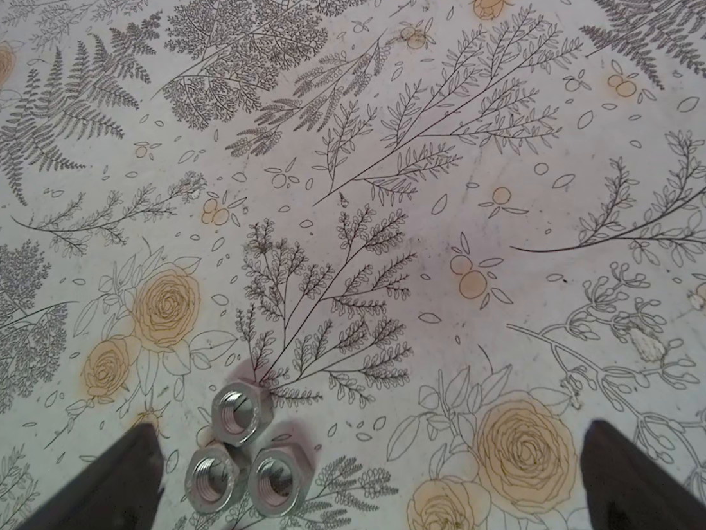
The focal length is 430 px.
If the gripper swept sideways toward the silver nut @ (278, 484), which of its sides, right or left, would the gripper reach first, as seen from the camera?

right

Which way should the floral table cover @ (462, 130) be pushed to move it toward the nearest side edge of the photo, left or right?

right

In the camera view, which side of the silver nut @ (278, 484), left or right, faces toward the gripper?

right

